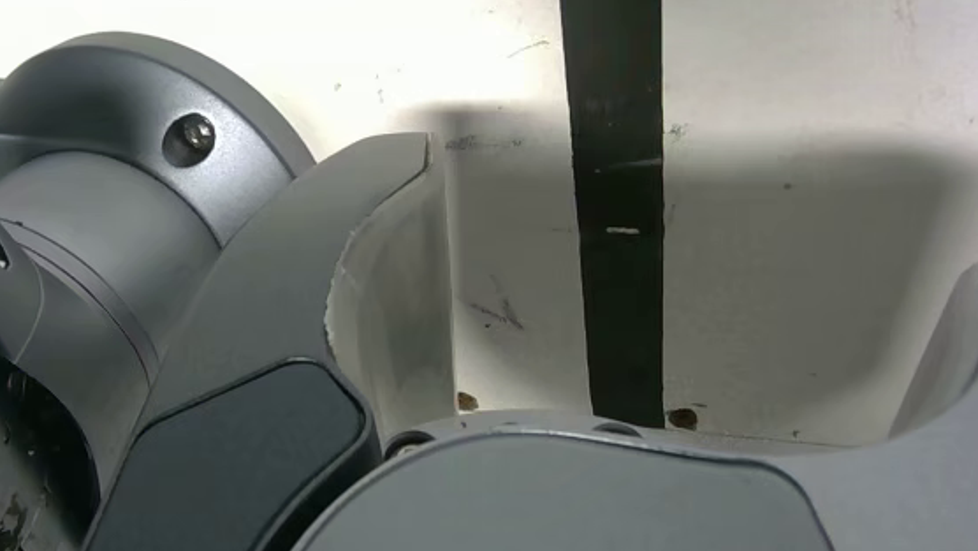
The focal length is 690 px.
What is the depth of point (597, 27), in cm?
14.2
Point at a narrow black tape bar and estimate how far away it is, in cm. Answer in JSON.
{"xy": [616, 134], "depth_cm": 15.4}
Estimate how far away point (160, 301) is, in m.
0.152
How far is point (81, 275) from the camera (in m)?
0.138
